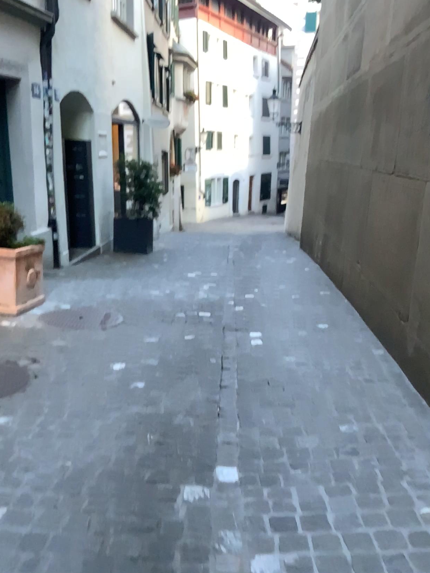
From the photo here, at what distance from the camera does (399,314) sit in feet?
12.0

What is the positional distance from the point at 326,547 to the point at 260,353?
220 cm

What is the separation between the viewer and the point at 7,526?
1982 millimetres

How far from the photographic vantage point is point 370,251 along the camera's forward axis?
15.6 ft

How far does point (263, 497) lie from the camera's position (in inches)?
86.9

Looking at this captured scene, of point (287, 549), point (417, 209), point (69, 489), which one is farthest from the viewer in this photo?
point (417, 209)

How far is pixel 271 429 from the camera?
282cm

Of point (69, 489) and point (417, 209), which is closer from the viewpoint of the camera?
point (69, 489)

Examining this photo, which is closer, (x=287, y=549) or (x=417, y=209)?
(x=287, y=549)

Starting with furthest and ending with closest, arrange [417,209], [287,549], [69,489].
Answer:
[417,209]
[69,489]
[287,549]

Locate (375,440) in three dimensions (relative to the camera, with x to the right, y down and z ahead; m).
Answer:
(0.77, 0.73, 2.67)

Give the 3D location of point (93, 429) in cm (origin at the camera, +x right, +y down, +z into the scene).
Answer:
(-60, 71, 277)

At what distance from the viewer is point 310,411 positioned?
3.03m

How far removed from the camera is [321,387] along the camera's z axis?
3.37 m

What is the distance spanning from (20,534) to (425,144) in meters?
2.88

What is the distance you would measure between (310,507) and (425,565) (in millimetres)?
466

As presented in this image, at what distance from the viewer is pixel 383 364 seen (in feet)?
12.4

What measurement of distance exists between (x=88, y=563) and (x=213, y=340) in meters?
2.64

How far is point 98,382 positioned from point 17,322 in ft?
5.45

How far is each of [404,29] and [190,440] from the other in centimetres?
316

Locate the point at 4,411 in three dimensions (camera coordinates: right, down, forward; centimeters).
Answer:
(-111, 66, 296)

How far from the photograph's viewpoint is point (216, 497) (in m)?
2.21
